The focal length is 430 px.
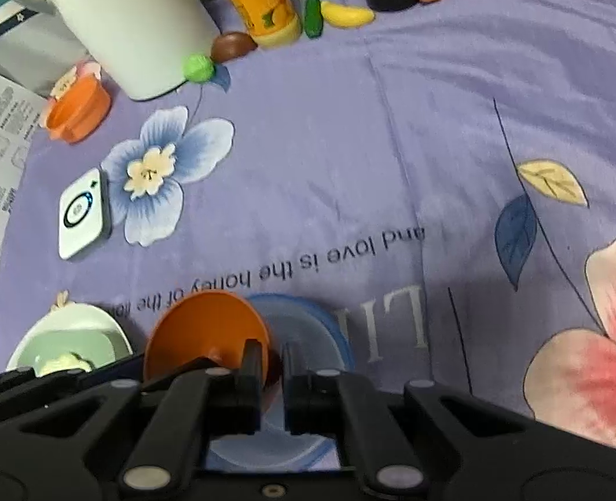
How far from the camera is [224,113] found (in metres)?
0.40

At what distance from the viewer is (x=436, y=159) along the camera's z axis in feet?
0.97

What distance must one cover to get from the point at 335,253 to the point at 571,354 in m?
0.17

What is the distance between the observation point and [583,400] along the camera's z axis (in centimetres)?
19.0

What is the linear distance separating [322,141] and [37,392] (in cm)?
27.5

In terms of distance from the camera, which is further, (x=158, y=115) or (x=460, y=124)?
(x=158, y=115)

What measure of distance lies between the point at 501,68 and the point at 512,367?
0.24m

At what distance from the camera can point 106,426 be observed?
0.07m

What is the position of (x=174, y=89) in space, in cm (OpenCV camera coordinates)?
(-15.4, -19.0, 46.3)

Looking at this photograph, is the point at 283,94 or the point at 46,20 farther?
the point at 46,20

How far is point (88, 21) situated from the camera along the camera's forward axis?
1.205 feet

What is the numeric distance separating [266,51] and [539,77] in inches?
10.87

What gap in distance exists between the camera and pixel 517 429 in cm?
6.8

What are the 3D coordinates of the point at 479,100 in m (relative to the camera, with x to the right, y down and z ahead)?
(0.135, -0.115, 0.303)

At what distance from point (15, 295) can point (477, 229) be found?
1.528 ft

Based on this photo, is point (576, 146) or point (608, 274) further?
point (576, 146)

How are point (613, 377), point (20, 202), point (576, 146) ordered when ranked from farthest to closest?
point (20, 202) > point (576, 146) > point (613, 377)

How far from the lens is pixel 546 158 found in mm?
261

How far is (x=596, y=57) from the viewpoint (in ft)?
0.92

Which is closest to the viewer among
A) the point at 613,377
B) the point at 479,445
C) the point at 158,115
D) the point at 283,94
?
the point at 479,445

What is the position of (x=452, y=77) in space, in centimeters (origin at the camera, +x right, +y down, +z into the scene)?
(12.2, -14.1, 32.3)

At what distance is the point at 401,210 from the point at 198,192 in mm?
178

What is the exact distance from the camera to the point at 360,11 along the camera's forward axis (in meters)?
0.39
